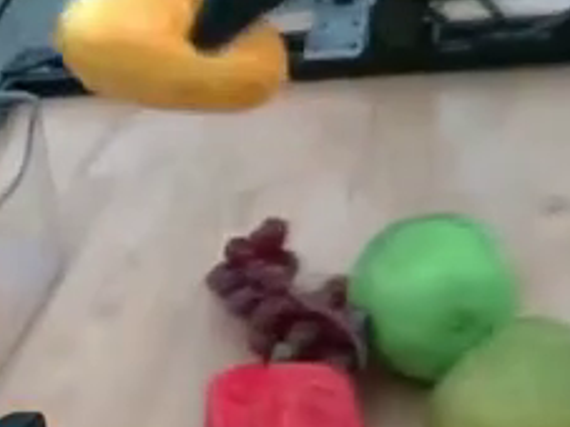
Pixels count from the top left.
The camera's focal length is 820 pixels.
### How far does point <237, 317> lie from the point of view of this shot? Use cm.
About 45.9 cm.

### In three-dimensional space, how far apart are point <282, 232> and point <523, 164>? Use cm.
About 20.9 cm.

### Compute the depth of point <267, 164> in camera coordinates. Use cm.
About 61.0 cm.

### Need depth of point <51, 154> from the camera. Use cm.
About 67.1 cm.

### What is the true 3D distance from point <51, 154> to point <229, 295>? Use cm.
About 30.5 cm.

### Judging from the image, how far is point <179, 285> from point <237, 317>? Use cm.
About 5.3 cm.

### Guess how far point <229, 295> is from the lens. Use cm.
About 43.1 cm.

